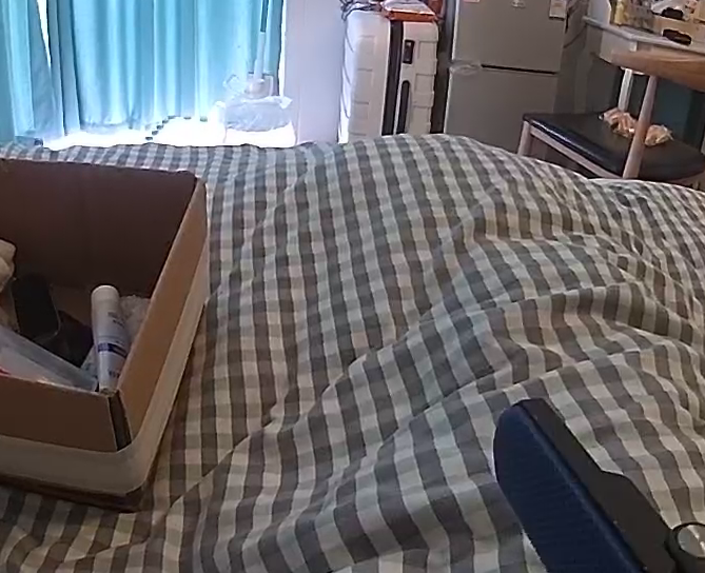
How far away from the viewer does the spot at <355, 184> sit (m)? Answer in JSON.
Answer: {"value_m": 0.514}
Camera distance of the spot at <673, 208> (m)? Answer in JSON.
Answer: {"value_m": 0.666}
Find the distance between the spot at <494, 350> and the camera. [m] Answer in JSON.
Answer: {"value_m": 0.329}
Tell me: the spot at <117, 342> or the spot at <312, 11>, which is nearer the camera? Answer in JSON.
Answer: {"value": "spot at <117, 342>"}
Q: distance between the spot at <265, 262> and the spot at <298, 251> (m)? Answer in JSON.
Answer: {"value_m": 0.027}
Checking: how far is the spot at <298, 251> from my camera right now (m)? Answer in JSON.
Answer: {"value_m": 0.477}
Guess how far the spot at <265, 262> is from the lens. [m] Answer in JSON.
Answer: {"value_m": 0.479}
